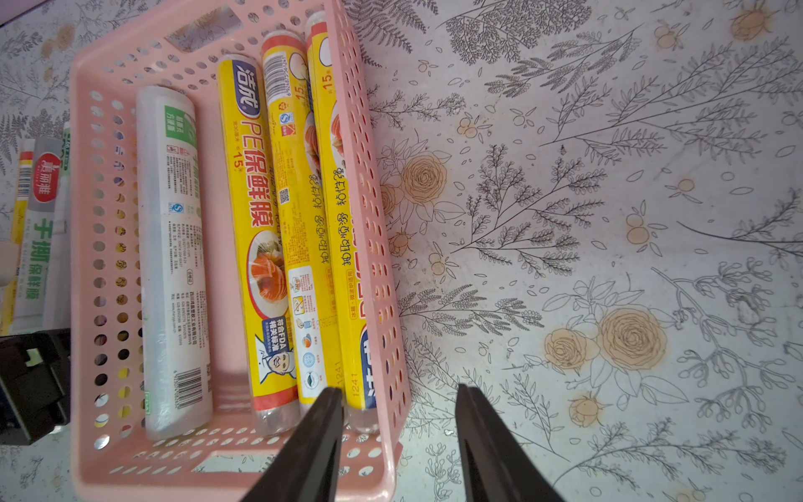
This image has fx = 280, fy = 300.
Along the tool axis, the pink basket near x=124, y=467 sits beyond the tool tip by 2 inches.
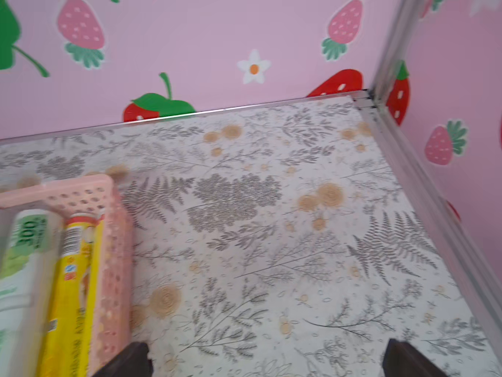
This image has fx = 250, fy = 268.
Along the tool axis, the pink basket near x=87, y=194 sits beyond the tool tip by 9 inches.
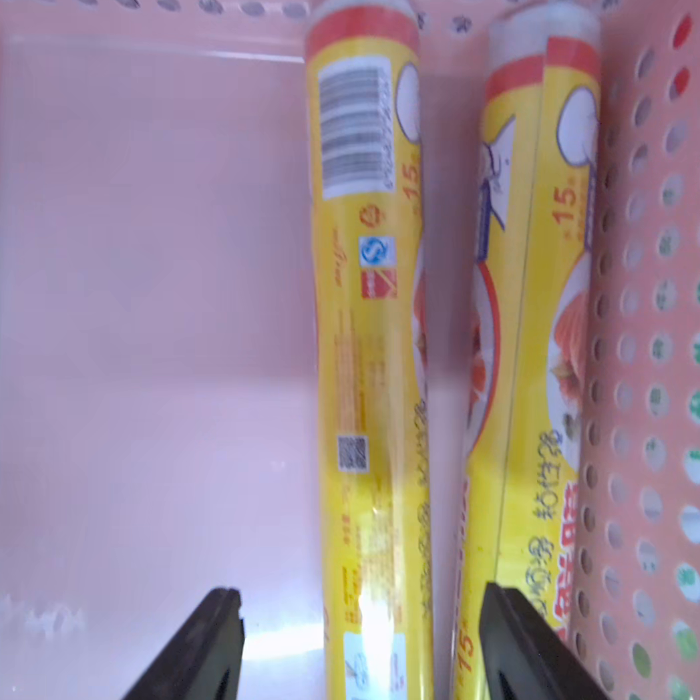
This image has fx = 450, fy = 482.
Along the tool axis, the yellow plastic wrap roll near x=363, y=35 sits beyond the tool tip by 4 inches.
